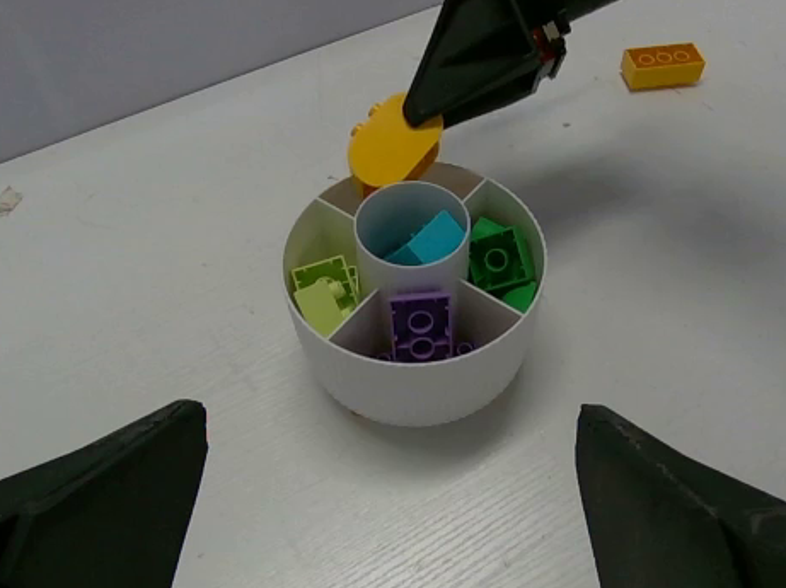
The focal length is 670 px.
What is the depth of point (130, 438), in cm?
11.6
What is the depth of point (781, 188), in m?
0.524
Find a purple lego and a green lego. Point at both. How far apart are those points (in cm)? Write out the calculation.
Purple lego: at (418, 316), depth ≈ 34.8 cm
Green lego: at (502, 265), depth ≈ 39.6 cm
Difference in the image plane ≈ 5.9 cm
Depth difference = 39.6 − 34.8 = 4.8 cm
Straight-line distance = √(difference in the image plane² + depth difference²) = √(5.9² + 4.8²) = 7.6 cm
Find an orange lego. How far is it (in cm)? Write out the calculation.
Location: (669, 65)
Edge pixels: (621, 70), (704, 63)
Size in the image = √((704 − 621)² + (70 − 63)²) = 83 px
True size ≈ 7.0 cm
Depth = focal length × true size / size in the image = 670 × 7.0 / 83 = 56.5 cm
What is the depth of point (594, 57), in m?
0.626
